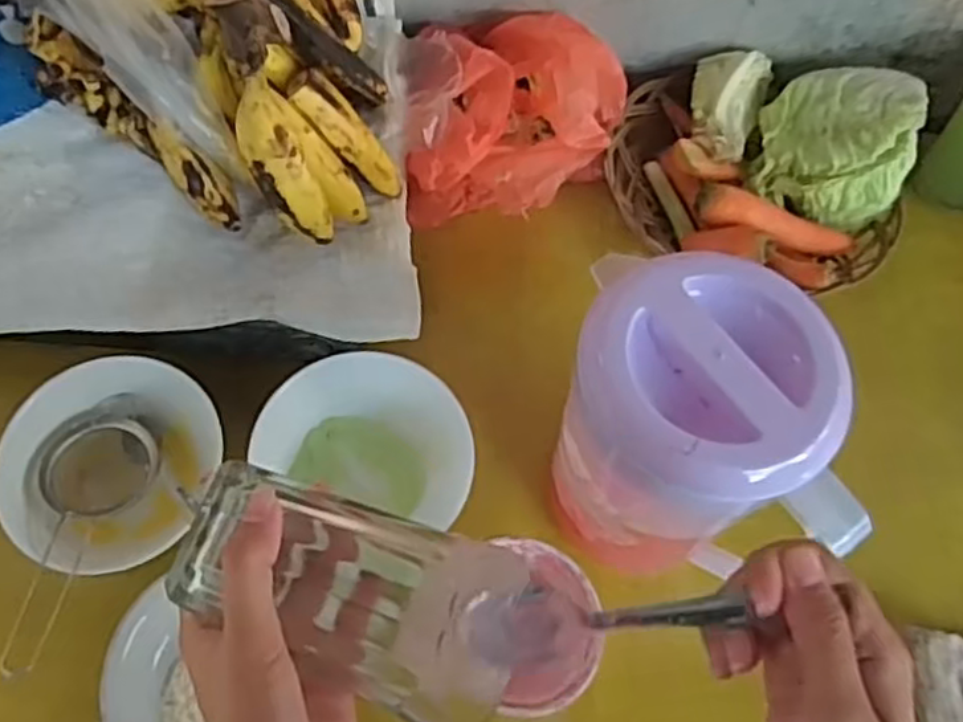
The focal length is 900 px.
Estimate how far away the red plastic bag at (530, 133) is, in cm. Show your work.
Endpoints: (410, 119), (622, 119)
Real span ~ 16.4 cm
Apparent span = 622 - 410 = 212 px
Depth = focal length * real span / apparent span = 900 * 16.4 / 212 = 69.6 cm
